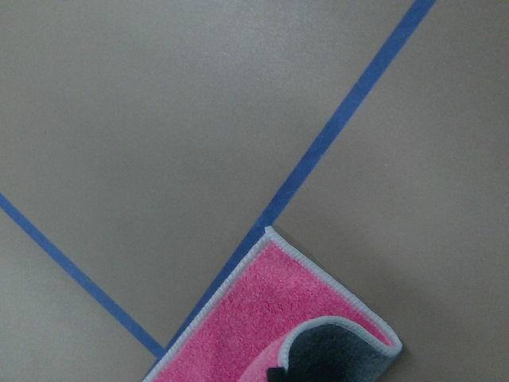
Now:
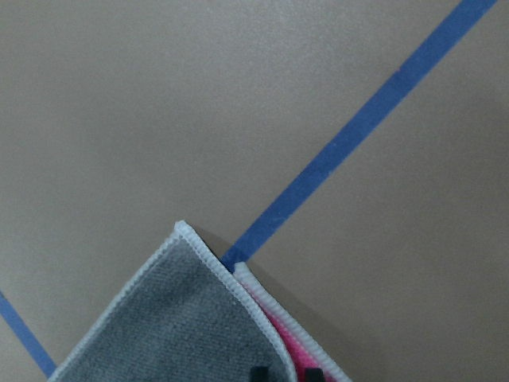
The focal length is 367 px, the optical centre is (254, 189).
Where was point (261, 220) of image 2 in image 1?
[278, 194]
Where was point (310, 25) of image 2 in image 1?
[296, 58]
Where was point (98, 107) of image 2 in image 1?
[149, 131]
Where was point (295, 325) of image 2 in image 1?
[311, 263]
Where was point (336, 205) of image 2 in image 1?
[329, 177]
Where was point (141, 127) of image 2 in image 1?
[183, 141]
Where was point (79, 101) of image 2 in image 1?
[134, 127]
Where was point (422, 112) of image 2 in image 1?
[377, 108]
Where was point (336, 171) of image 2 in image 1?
[325, 154]
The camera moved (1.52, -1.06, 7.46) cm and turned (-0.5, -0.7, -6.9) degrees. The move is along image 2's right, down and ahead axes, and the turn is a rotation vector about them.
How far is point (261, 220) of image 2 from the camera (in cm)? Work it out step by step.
In image 1: (278, 194)
Lens distortion: small
With the camera's turn undone = (278, 194) rotated by (0.5, 0.7, 6.9) degrees = (282, 194)
Parallax in y = 194 − 220 = -26 px
Pixels from centre = 194 − 189 = 5 px
Depth = (focal length × move down − pixels from centre × move ahead) / parallax = (367 × (-1.06) − 5 × 7.46) / (-26) = (-389.02 − 37.3) / (-26) = -426.32 / (-26) = 16.4 cm
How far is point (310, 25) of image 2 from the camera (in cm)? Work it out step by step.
In image 1: (296, 58)
Lens distortion: small
With the camera's turn undone = (296, 58) rotated by (0.5, 0.7, 6.9) degrees = (316, 60)
Parallax in y = 60 − 25 = 35 px
Pixels from centre = 60 − 189 = -129 px
Depth = (focal length × move down − pixels from centre × move ahead) / parallax = (367 × (-1.06) − (-129) × 7.46) / 35 = (-389.02 − (-962.34)) / 35 = 573.32 / 35 = 16.4 cm
